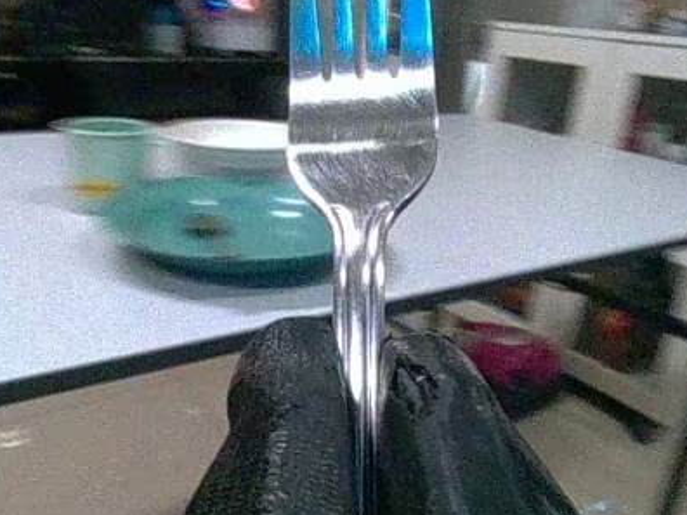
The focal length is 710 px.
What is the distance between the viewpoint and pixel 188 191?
0.623m

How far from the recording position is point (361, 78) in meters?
0.121

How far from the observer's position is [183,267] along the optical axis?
0.511 metres

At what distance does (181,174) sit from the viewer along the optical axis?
0.686 metres

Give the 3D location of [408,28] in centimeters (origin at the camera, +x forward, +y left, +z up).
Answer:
(12.4, -1.1, 3.9)

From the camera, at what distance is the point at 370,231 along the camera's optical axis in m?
0.107

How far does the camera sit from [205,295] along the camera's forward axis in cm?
48.8

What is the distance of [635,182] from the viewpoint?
928 mm

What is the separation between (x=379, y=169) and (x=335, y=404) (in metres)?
0.050

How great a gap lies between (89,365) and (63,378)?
16 millimetres

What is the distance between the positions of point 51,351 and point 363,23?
1.120 feet

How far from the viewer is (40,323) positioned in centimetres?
43.2

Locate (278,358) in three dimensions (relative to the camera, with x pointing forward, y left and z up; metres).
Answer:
(0.083, 0.008, -0.012)

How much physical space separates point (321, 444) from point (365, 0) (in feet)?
0.274

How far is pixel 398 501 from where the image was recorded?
0.217 feet

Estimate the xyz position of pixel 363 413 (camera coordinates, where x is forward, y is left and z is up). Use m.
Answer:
(0.080, -0.002, -0.018)
